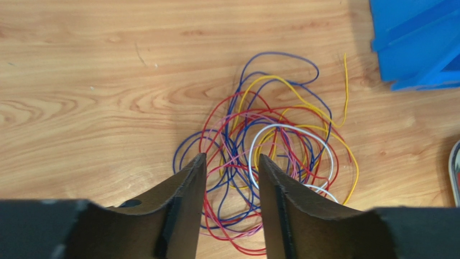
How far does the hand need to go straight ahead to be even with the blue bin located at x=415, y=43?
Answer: About 16.5cm along the axis.
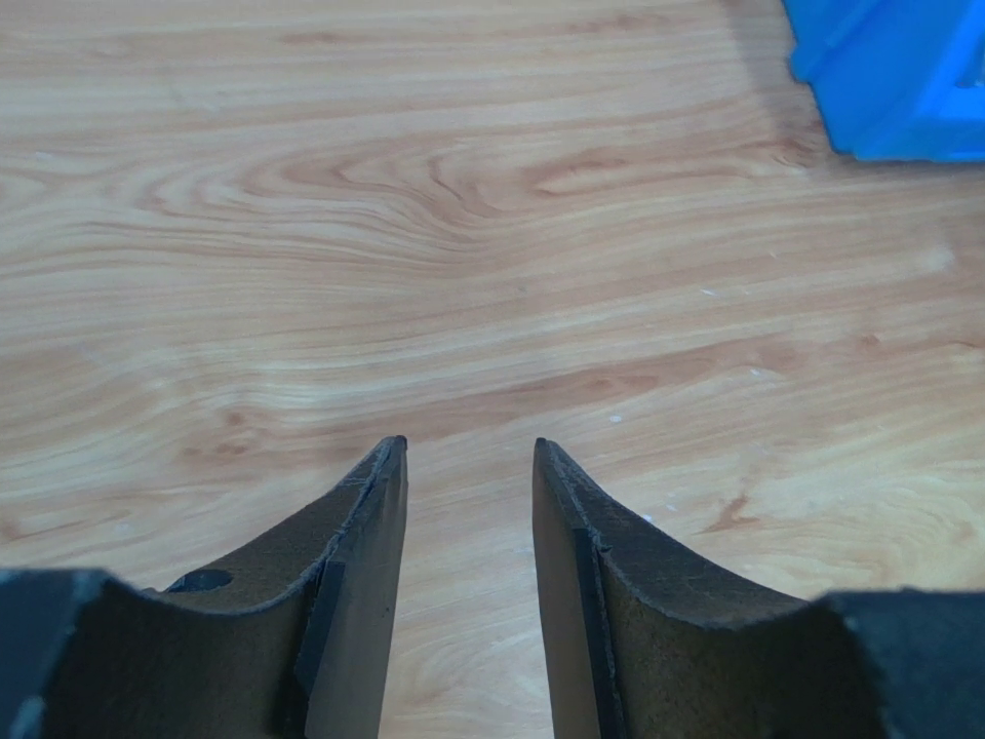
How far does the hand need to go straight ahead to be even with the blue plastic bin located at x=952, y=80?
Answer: About 17.9cm along the axis.
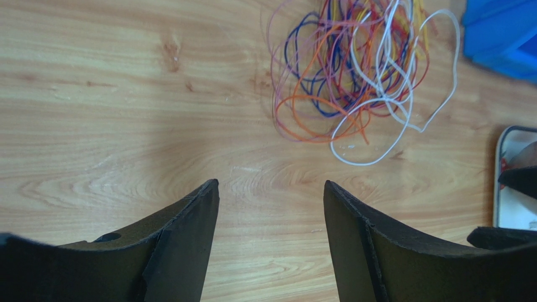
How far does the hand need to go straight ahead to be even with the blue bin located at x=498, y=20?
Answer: About 27.3cm along the axis.
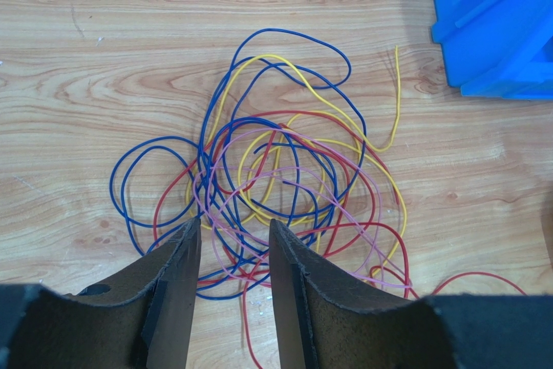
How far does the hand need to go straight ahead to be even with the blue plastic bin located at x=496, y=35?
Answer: About 16.4cm along the axis.
